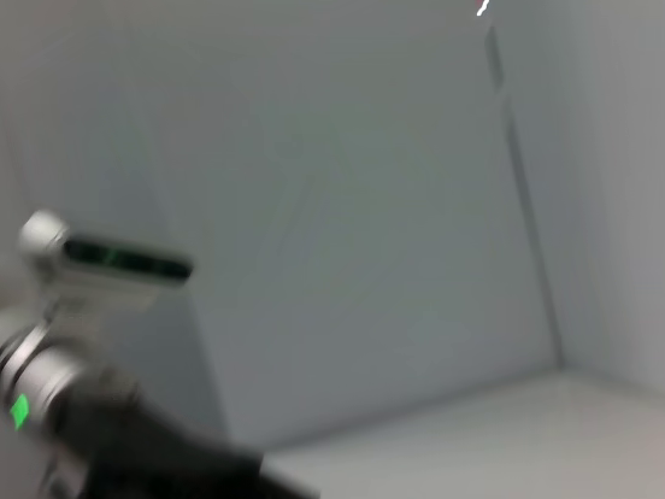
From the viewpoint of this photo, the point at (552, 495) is 22.4 in away.
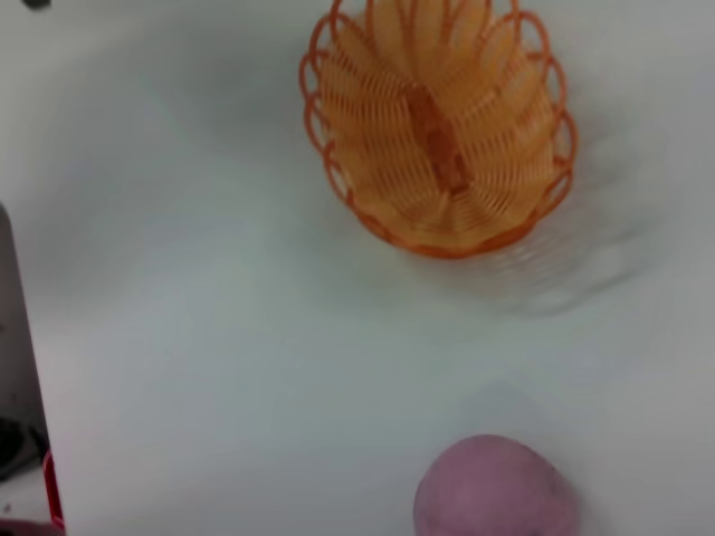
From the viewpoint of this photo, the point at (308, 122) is 15.5 in away.
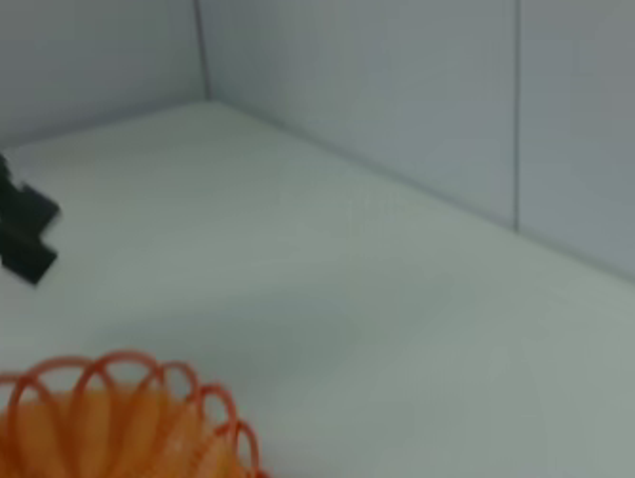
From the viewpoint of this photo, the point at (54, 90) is 36.9 in away.
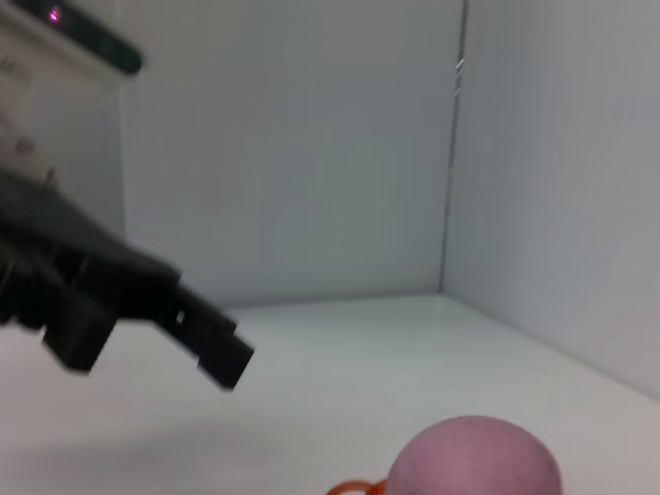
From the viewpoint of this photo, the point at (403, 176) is 31.2 in away.
